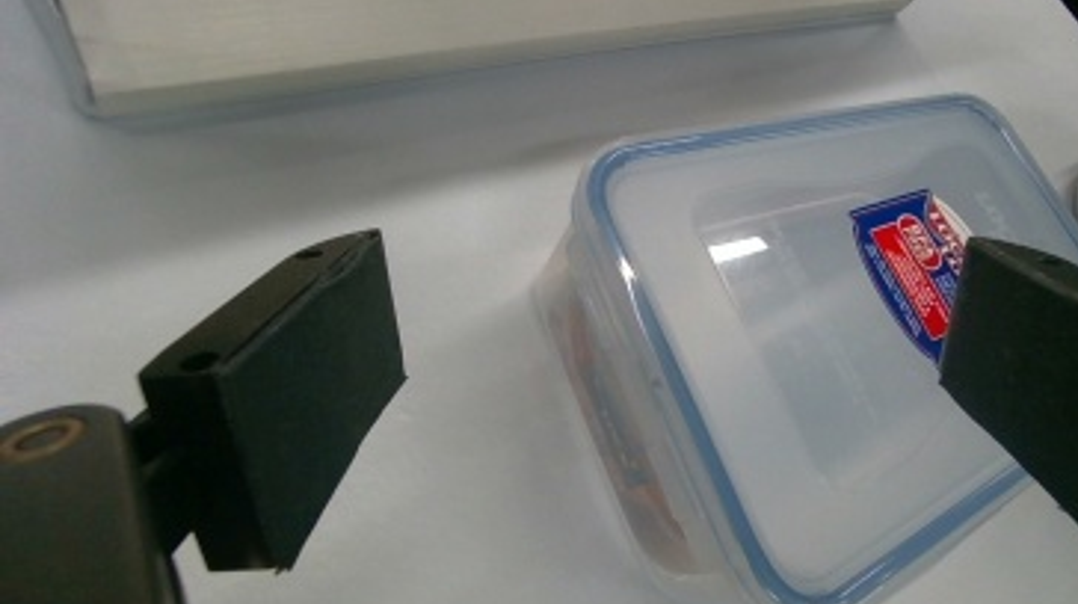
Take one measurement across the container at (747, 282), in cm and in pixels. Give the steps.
Physical size ≈ 12.2 cm
Edges: (754, 126), (931, 559)
Size in pixels = √((931 - 754)² + (559 - 126)²) = 468 px
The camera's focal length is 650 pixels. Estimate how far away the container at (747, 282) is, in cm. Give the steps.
Depth = focal length × physical size / size in pixels = 650 × 12.2 / 468 = 16.9 cm
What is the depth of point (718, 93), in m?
0.295
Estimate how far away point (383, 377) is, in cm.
9.5
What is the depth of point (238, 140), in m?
0.196
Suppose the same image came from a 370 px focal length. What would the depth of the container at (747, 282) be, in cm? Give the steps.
Depth = focal length × physical size / size in pixels = 370 × 12.2 / 468 = 9.6 cm
